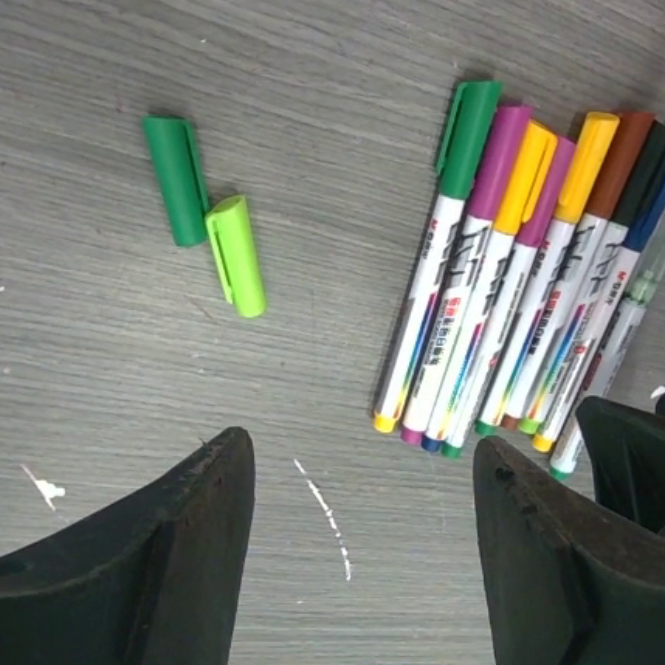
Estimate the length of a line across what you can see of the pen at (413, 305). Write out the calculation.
True size ≈ 13.7 cm
Endpoints: (376, 429), (481, 83)
Size in the image = sqrt((481 - 376)^2 + (429 - 83)^2) = 362 px
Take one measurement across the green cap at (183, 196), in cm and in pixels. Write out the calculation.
True size ≈ 4.0 cm
Endpoints: (166, 119), (194, 246)
Size in the image = sqrt((194 - 166)^2 + (246 - 119)^2) = 130 px
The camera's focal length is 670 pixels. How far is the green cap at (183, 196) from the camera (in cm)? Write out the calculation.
Distance = focal length * true size / size in the image = 670 * 4.0 / 130 = 20.6 cm
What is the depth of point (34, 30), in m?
0.190
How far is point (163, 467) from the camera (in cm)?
26.7
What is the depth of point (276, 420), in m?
0.273
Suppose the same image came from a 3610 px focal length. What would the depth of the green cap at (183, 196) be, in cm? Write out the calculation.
Distance = focal length * true size / size in the image = 3610 * 4.0 / 130 = 111.1 cm
